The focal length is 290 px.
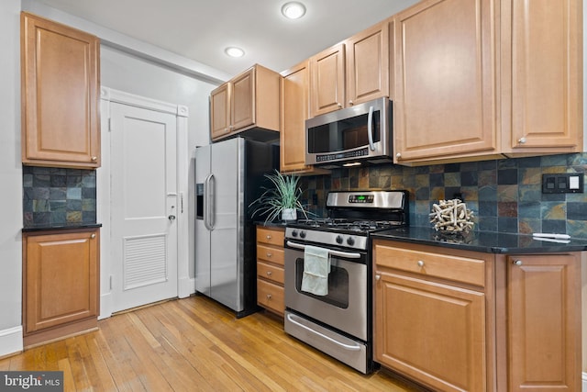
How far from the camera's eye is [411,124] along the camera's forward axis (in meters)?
1.94

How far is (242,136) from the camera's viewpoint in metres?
3.22

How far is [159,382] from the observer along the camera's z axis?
5.79ft

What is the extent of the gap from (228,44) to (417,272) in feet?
9.00

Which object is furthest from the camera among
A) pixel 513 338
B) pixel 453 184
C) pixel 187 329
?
pixel 187 329

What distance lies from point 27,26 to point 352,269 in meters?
2.91

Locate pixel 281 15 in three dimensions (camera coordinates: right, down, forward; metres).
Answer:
(-0.11, -1.55, 2.48)

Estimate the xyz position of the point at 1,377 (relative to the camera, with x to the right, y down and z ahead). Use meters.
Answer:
(-1.82, 1.13, 1.80)

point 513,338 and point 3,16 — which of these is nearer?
point 513,338

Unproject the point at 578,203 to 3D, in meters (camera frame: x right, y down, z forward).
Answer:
(1.57, 0.04, 1.59)

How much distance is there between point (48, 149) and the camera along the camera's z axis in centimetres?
220

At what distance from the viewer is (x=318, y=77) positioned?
250 cm

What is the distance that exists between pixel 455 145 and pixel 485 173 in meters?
0.37

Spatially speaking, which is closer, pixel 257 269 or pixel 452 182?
pixel 452 182

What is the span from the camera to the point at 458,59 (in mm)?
1725

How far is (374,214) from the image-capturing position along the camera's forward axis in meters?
2.44

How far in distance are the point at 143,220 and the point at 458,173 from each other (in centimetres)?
290

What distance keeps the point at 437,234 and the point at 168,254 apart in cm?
270

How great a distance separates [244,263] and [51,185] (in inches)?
68.7

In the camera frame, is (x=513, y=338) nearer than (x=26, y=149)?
Yes

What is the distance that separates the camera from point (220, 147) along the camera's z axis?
2.90 metres

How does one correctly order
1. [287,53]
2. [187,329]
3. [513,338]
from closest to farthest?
[513,338] < [187,329] < [287,53]

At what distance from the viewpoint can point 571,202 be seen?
1.61 meters
